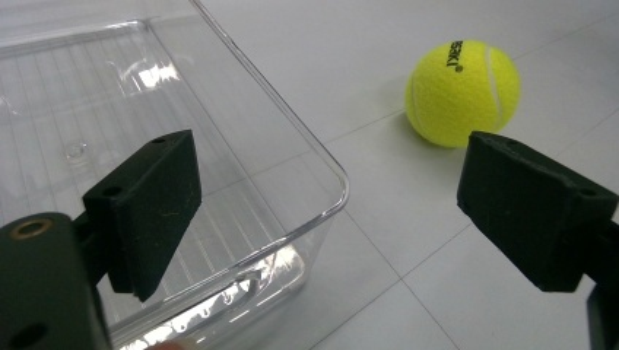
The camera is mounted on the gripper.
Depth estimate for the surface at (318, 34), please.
It's about 0.284 meters away.

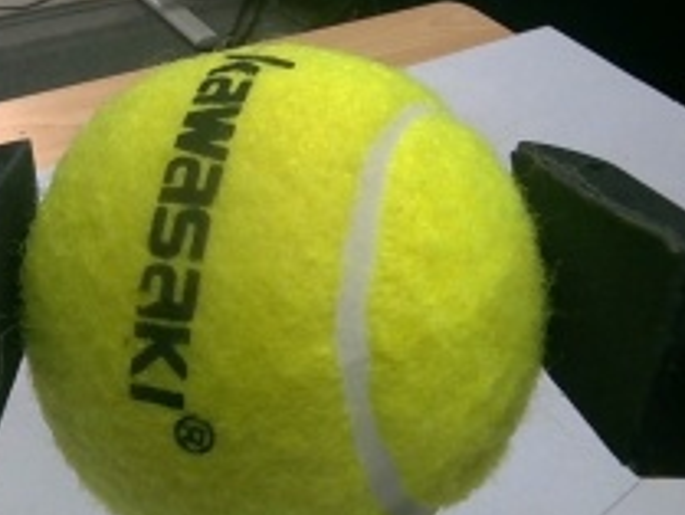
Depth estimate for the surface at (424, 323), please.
It's about 0.081 meters away.

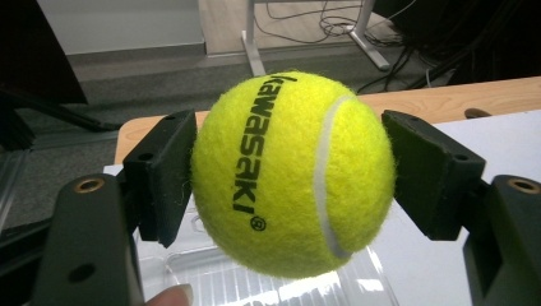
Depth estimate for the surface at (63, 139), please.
It's about 1.165 meters away.

